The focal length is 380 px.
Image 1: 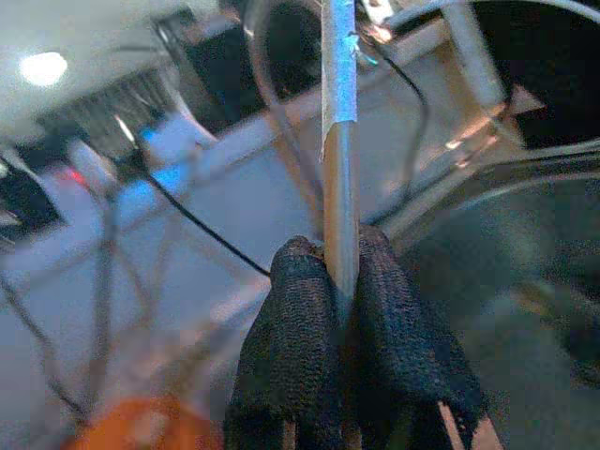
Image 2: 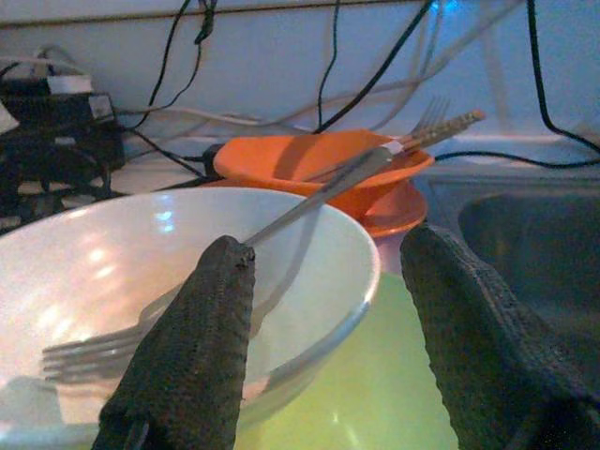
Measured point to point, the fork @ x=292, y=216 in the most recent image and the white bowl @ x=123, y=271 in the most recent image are 0.090 m apart.
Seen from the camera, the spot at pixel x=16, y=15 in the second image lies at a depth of 0.532 m.
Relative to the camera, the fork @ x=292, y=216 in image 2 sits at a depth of 0.189 m.
